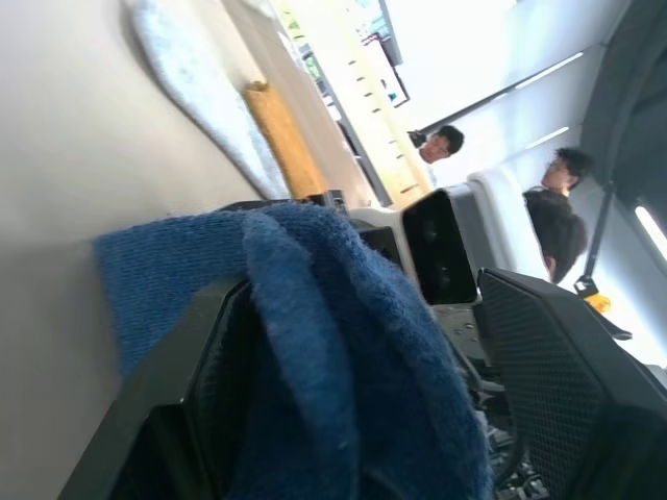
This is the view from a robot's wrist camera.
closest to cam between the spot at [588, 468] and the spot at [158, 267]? the spot at [588, 468]
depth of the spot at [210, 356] 2.6 in
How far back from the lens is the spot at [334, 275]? 3.6 in
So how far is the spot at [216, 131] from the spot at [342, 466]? 8.5 in
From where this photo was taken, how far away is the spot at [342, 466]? 3.0 in
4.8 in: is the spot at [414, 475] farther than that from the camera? no
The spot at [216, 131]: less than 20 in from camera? yes
